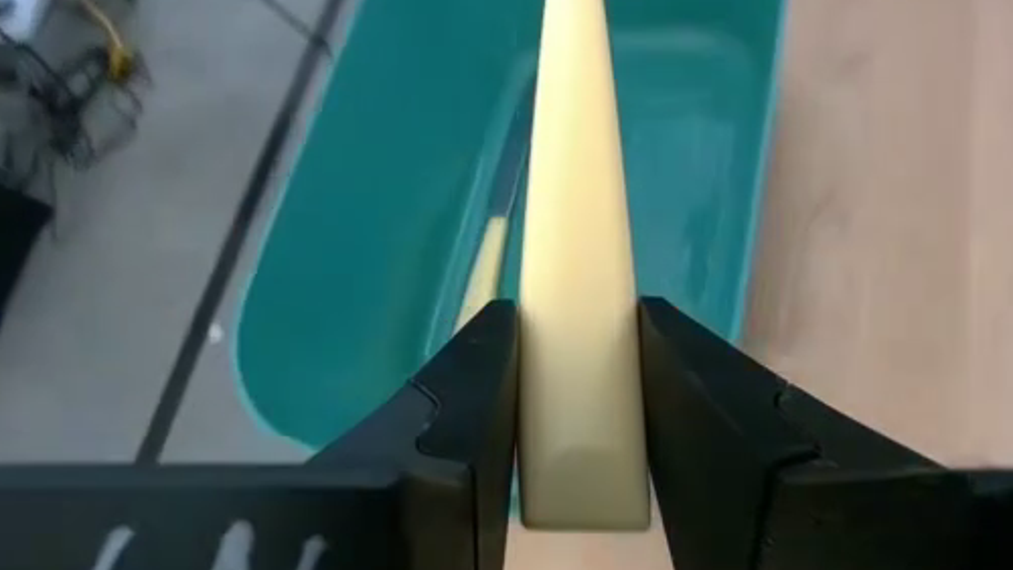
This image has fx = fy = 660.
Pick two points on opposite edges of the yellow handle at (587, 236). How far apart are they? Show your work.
Physical span ≈ 1.9 cm
Opposite edges: (526, 241), (629, 234)
Span in the image = √((629 − 526)² + (241 − 234)²) = 103 px
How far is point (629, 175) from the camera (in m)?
0.358
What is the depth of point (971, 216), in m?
0.286
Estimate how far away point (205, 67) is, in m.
1.899
